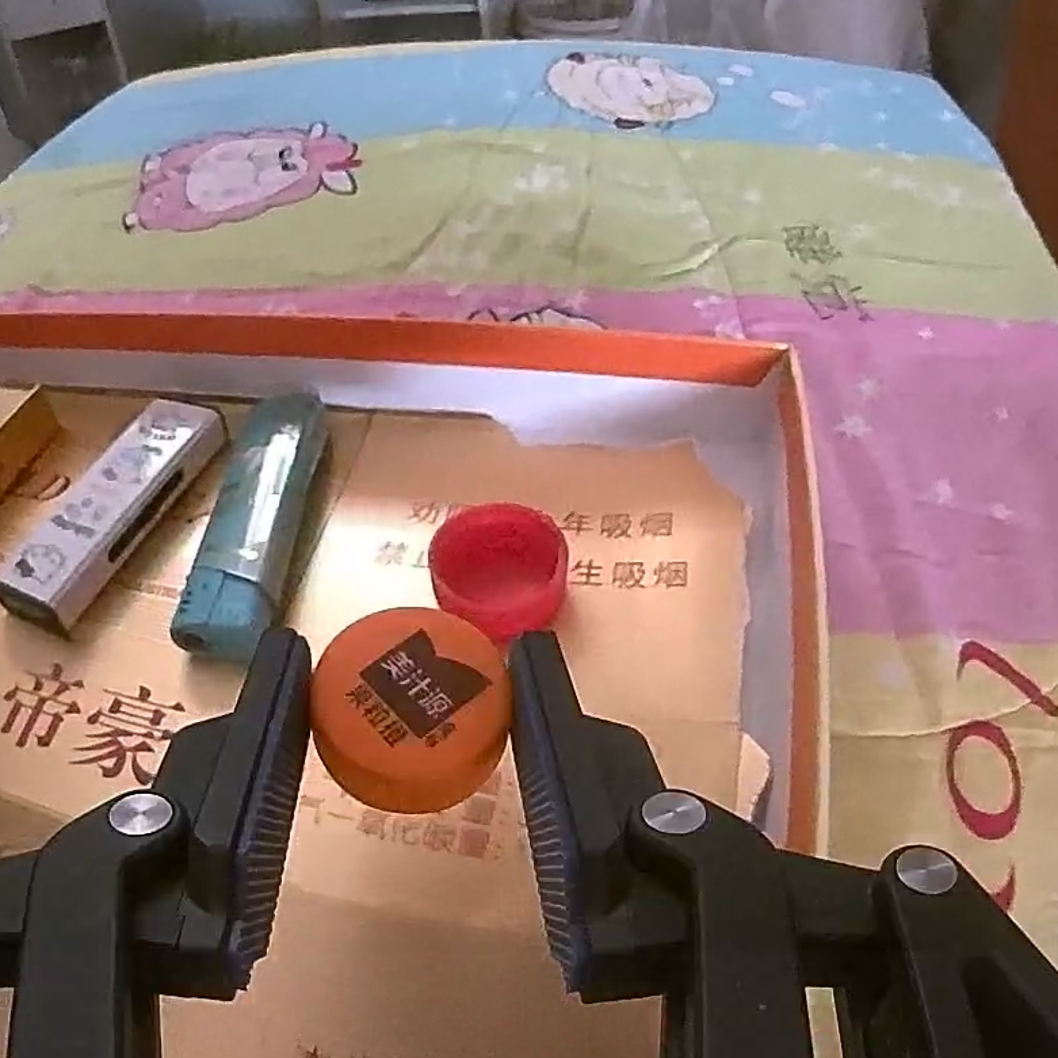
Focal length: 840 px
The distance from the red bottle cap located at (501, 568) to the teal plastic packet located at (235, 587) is 6 cm.
